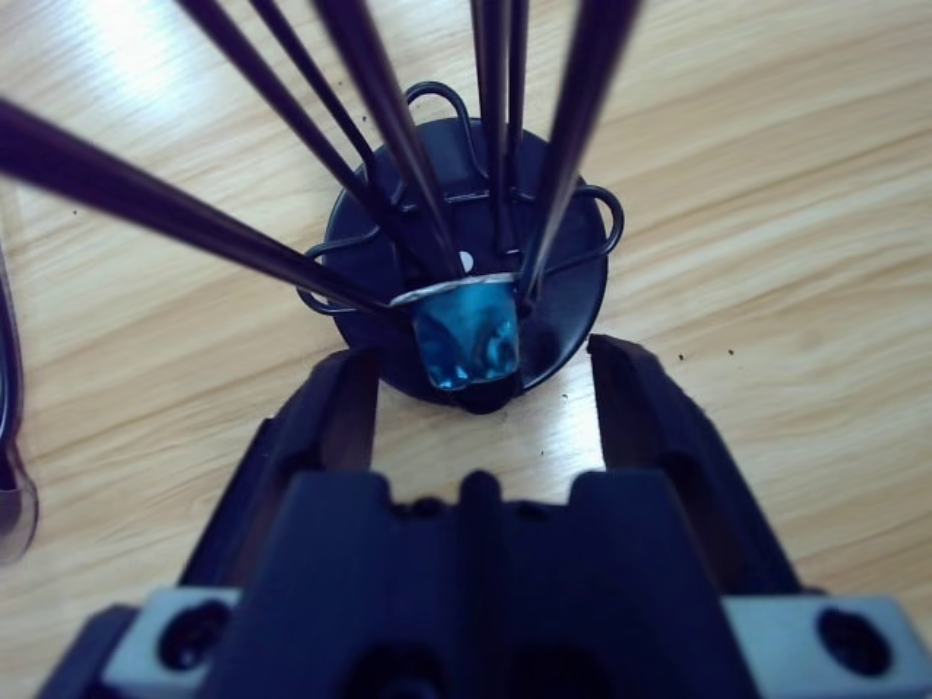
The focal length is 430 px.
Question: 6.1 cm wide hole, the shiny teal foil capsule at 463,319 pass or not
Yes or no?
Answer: Yes

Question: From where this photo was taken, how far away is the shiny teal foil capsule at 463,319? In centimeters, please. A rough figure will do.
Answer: Approximately 13 cm

